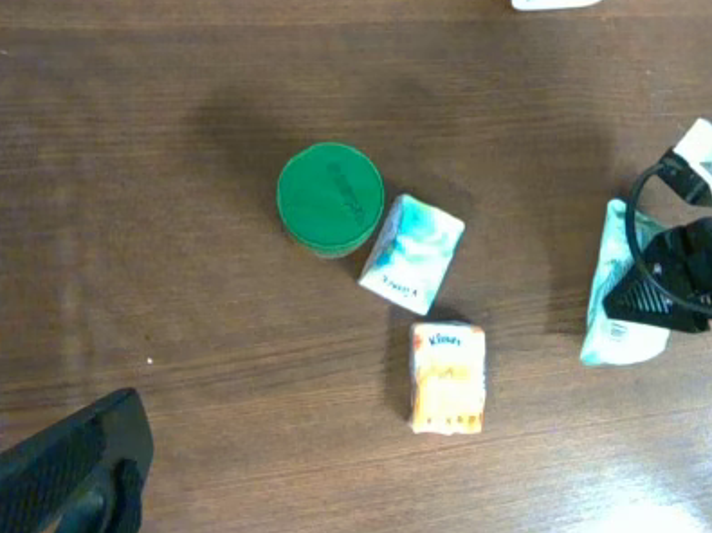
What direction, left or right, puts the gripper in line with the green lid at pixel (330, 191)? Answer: Left.
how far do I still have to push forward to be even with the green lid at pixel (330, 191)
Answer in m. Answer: Roughly 0.260 m.
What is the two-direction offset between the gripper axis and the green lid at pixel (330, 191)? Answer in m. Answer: 0.069 m left, 0.076 m down.
